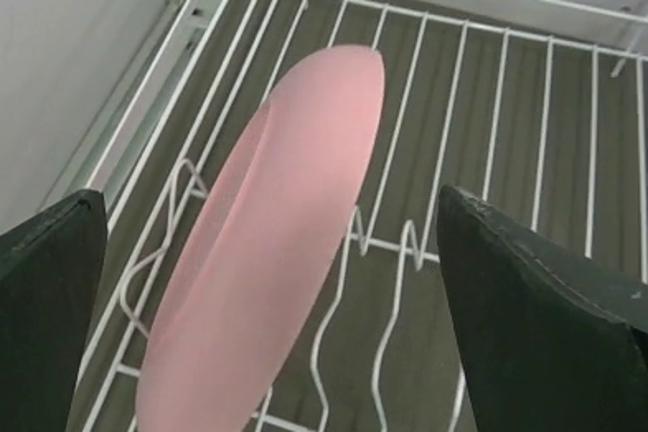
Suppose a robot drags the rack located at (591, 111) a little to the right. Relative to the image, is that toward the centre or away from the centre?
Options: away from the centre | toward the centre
away from the centre

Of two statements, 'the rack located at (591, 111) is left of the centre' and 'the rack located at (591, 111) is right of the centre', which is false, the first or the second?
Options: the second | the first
the first

